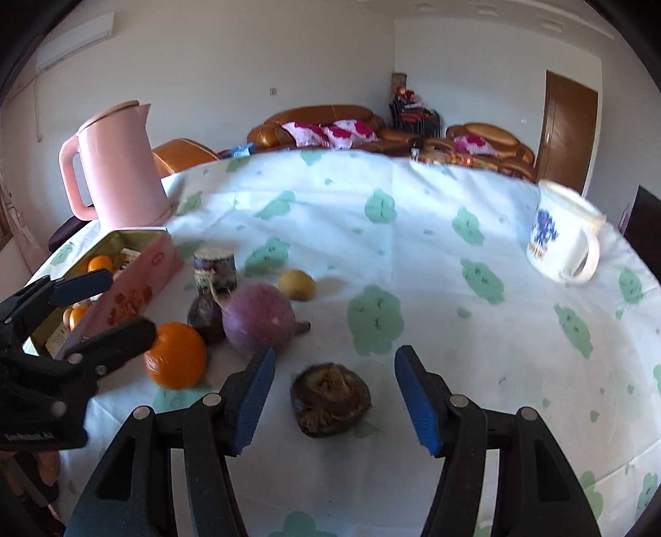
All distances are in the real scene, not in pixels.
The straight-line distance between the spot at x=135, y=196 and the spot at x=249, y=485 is 40.6 centimeters.
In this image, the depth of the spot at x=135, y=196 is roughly 28.7 centimeters.
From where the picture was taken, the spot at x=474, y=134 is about 266.5 centimeters away.
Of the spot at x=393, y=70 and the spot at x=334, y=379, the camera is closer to the spot at x=334, y=379.
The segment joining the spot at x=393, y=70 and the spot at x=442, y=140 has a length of 188.5 centimeters.
